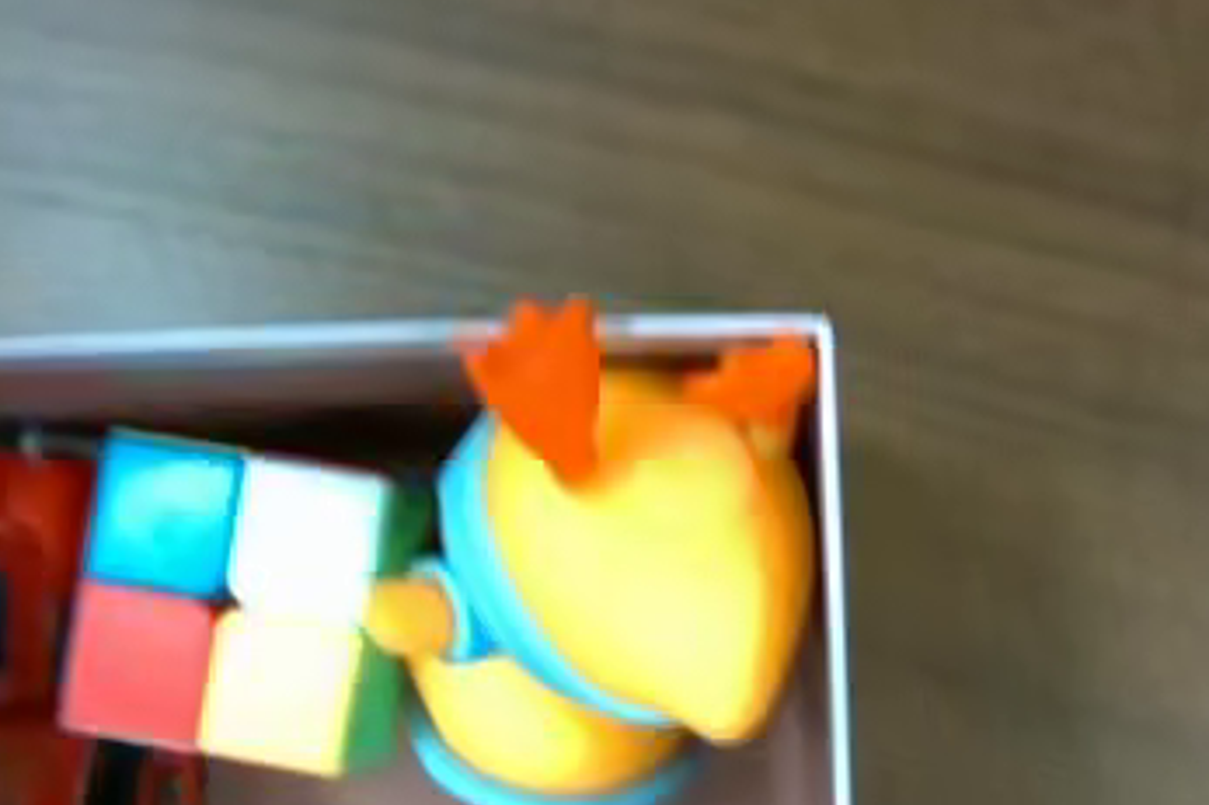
Q1. In which horizontal direction must the cube at (141, 639) be translated to be centred in the frame?
(a) right
(b) left
A1. (a) right

Q2. Is the cube at (141, 639) slimmer than 4.8 cm?
(a) Yes
(b) No
A2. (a) Yes

